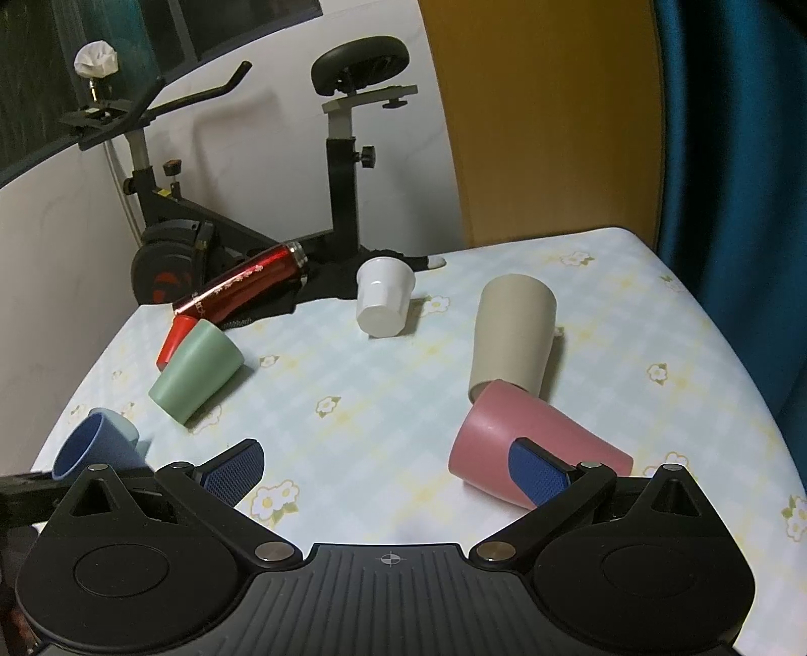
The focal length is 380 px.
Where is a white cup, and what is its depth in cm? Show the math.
Location: (385, 281)
Opposite edges: (385, 337), (386, 257)
Size in the image = √((386 − 385)² + (337 − 257)²) = 80 px
True size ≈ 8.6 cm
Depth = focal length × true size / size in the image = 380 × 8.6 / 80 = 40.9 cm
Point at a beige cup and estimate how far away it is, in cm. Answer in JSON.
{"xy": [514, 331], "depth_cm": 27.9}
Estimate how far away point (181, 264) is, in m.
0.95
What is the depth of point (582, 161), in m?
0.42
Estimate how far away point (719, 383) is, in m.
0.25
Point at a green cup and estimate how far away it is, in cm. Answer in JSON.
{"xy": [206, 361], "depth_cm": 36.0}
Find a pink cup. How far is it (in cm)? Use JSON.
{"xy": [505, 413], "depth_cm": 21.4}
